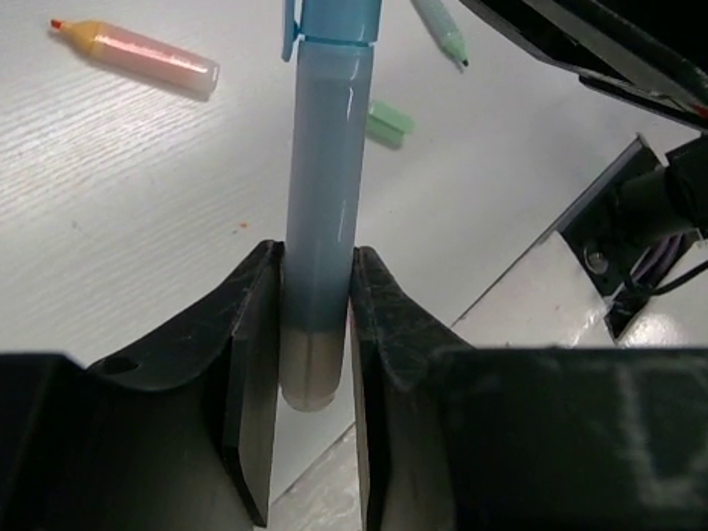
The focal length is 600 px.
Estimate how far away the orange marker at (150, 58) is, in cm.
35.5
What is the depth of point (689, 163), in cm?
48.6
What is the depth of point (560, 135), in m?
0.577
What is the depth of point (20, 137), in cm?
32.7
